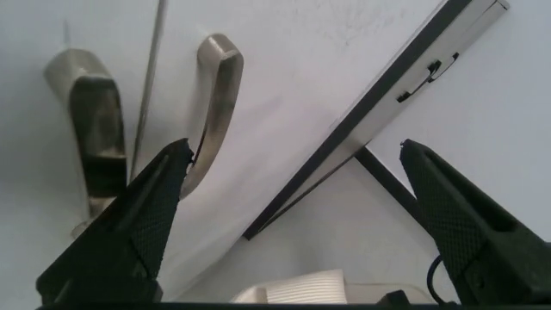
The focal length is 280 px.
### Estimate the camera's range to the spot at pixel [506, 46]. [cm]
84.7

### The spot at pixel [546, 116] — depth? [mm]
855

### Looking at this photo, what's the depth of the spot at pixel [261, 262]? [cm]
81.4

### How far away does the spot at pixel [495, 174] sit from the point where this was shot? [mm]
995

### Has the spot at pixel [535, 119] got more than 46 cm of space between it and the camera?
yes

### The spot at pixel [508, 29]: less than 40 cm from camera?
no

